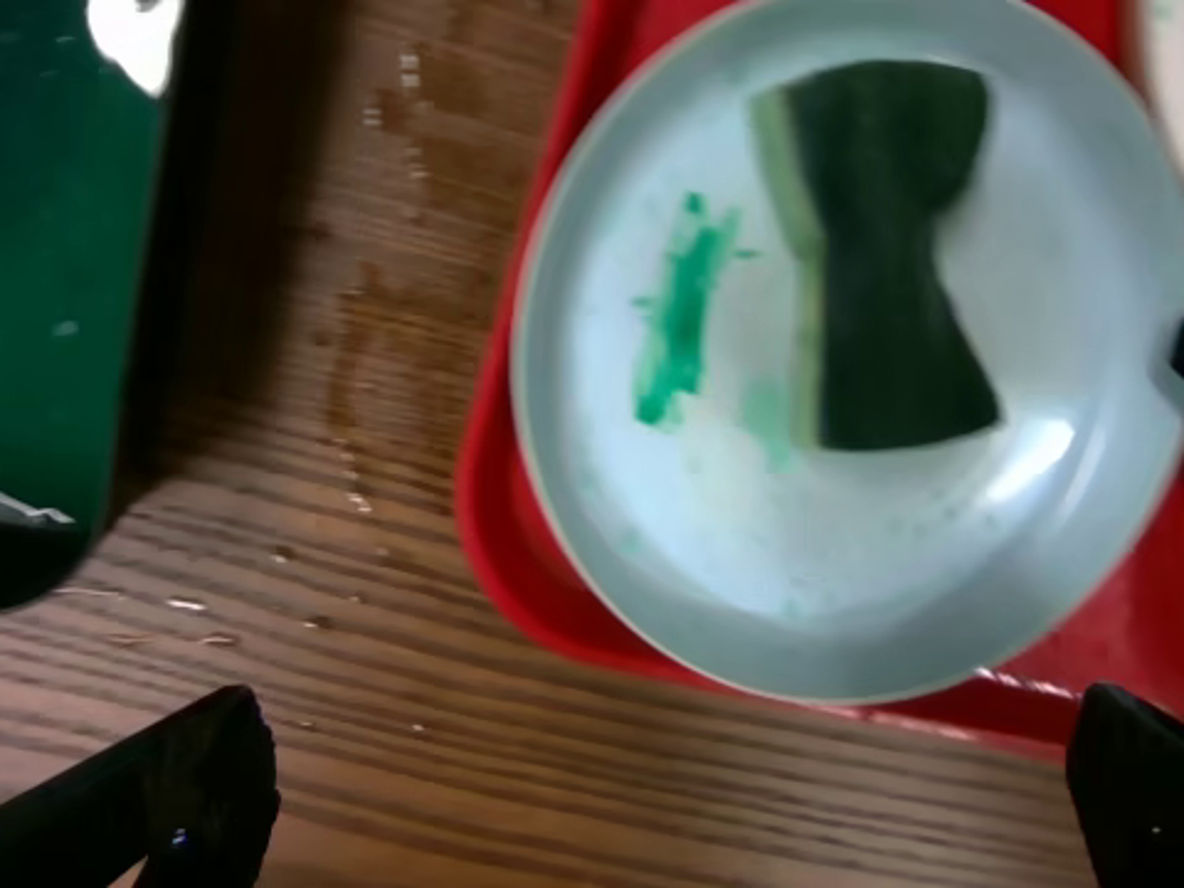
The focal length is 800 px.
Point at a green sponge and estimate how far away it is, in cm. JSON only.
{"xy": [871, 127], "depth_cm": 17.5}
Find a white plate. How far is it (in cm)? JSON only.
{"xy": [832, 575], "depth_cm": 23.1}
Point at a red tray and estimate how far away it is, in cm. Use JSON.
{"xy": [1128, 642], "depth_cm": 26.0}
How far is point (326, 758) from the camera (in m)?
0.221
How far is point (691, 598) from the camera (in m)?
0.222
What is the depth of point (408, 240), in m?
0.197
